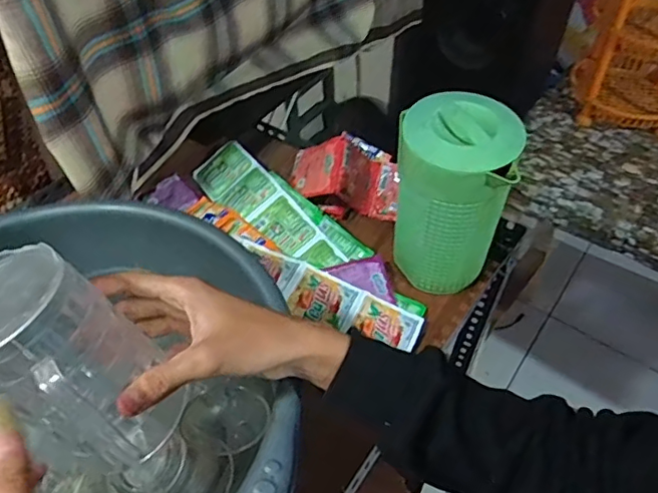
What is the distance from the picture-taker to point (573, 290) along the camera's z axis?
1.76 m

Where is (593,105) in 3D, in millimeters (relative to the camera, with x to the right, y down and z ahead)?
(526, -281, 1145)

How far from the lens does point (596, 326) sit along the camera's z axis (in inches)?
68.52

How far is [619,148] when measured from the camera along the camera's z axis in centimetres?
109.8

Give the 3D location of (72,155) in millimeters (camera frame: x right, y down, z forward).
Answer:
(-245, -87, 550)

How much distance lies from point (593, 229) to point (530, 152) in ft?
0.63

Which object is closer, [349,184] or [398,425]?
[398,425]

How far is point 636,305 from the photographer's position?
68.74 inches

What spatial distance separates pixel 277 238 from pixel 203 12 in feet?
0.90

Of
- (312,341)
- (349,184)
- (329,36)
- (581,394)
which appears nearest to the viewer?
(312,341)

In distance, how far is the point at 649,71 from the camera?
47.24 inches

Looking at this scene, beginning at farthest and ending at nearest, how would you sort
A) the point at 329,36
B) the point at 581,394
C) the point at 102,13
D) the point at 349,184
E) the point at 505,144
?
the point at 581,394
the point at 329,36
the point at 349,184
the point at 102,13
the point at 505,144

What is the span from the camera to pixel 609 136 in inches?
44.08

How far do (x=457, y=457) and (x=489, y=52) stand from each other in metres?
1.03

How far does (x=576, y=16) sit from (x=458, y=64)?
1.503 feet

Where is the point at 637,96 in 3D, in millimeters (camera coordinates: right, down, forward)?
(630, -306, 1175)

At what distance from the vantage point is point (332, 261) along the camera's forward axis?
2.124 feet

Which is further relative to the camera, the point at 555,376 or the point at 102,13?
the point at 555,376

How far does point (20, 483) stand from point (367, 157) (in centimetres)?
53.9

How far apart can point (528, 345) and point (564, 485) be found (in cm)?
141.1

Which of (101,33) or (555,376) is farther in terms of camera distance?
(555,376)

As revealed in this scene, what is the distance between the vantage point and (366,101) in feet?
4.12

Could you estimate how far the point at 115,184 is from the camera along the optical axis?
0.62 m
